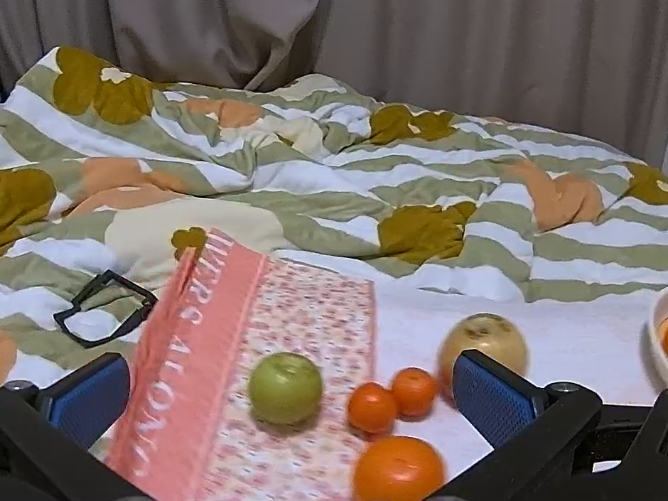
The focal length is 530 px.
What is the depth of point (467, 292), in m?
0.722
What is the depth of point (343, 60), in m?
1.456
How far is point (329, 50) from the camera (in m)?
1.439
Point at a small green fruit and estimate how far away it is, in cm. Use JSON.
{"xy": [283, 388], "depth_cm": 34.6}
